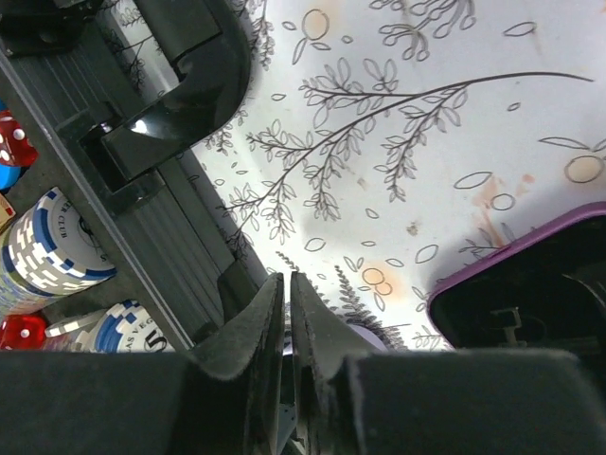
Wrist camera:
From the viewpoint of this photo, the point at (87, 74) is 0.147 m away.
Looking through the camera, the purple-rimmed case near (565, 285) is about 0.125 m away.
The offset in depth of the point at (3, 137) relative to the point at (564, 65) is 0.034 m.
Along the camera's viewing axis, the point at (416, 84) is 0.125 m out.
Measured from the camera, the point at (411, 49) is 0.122 m away.
Taking depth into account, the purple-rimmed case near (565, 285) and the point at (3, 137) are 0.193 m apart.
In the real scene, the point at (588, 239) and the point at (411, 49) are separated by 0.074 m, point to point.
